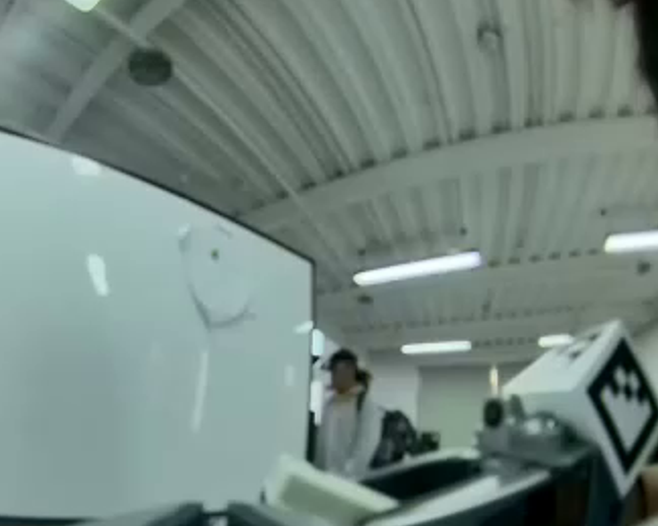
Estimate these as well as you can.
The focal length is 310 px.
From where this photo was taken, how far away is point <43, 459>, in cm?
32.1 centimetres.
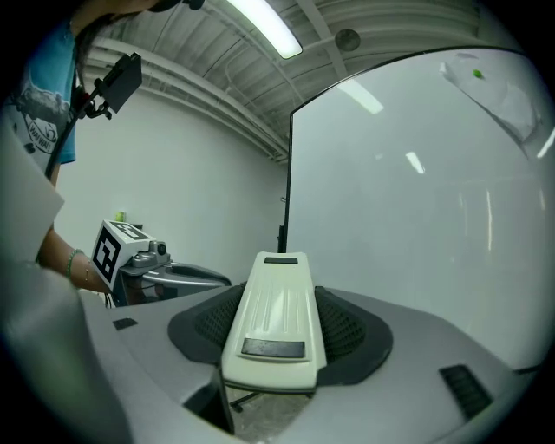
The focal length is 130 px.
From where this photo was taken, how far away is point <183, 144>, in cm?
122.3 centimetres.
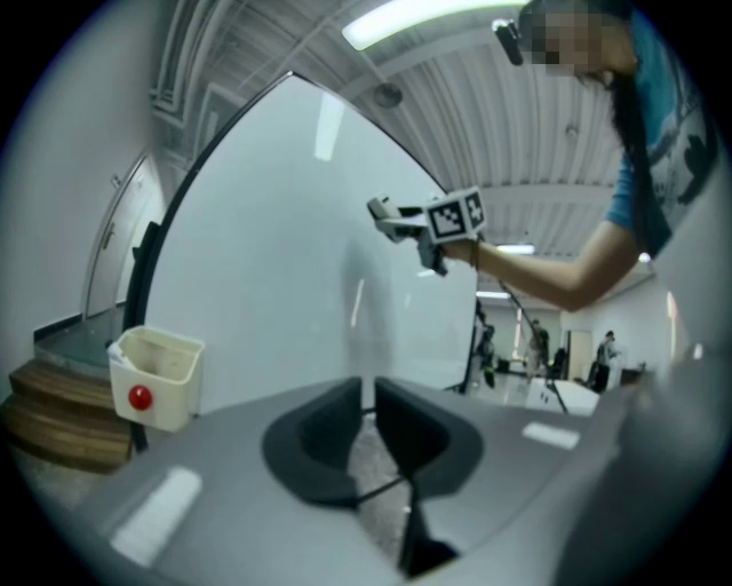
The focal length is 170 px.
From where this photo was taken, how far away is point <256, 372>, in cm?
26.5 centimetres.
